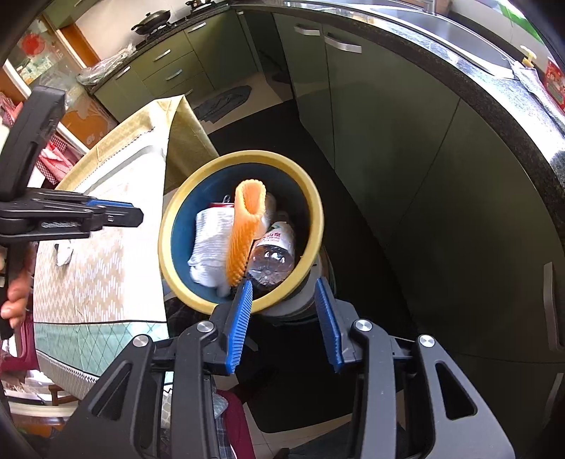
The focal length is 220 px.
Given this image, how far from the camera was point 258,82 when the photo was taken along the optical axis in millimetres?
1536

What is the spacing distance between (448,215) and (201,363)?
427 millimetres

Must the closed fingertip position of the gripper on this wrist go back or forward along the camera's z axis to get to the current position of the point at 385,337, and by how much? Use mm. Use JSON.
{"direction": "back", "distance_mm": 64}

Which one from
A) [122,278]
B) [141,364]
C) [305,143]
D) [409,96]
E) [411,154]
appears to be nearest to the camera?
[141,364]

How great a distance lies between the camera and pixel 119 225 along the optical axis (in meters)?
0.154

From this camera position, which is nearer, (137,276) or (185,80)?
(137,276)

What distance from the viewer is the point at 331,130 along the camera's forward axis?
736mm

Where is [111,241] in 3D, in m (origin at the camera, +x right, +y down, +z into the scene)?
(-0.253, 0.013, 0.253)

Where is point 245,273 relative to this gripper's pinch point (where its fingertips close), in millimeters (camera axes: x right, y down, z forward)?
(-47, 17, 150)

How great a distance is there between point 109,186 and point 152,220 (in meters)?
0.149

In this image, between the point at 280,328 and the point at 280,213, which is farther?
the point at 280,328

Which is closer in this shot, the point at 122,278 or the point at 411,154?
the point at 122,278

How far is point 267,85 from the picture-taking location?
147.6 cm

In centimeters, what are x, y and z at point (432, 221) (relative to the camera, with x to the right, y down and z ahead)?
(31.9, -2.3, 37.5)

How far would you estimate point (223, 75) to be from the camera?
143.2 cm

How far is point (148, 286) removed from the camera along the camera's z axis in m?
0.236

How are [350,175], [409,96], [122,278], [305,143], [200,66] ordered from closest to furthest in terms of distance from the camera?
1. [122,278]
2. [409,96]
3. [350,175]
4. [305,143]
5. [200,66]

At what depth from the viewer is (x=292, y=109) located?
49.23 inches

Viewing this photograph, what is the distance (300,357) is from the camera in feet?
2.445

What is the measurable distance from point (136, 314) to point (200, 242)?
0.489ft

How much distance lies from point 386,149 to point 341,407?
912 millimetres

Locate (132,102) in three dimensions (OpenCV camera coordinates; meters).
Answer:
(-1.244, -1.095, 1.264)

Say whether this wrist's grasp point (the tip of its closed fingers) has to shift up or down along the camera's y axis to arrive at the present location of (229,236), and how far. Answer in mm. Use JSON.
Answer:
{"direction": "up", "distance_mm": 31}

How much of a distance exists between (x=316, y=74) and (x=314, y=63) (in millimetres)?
45

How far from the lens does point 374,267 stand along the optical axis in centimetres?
78.1

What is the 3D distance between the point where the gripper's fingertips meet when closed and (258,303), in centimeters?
10.5

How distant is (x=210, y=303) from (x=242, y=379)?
2.408 ft
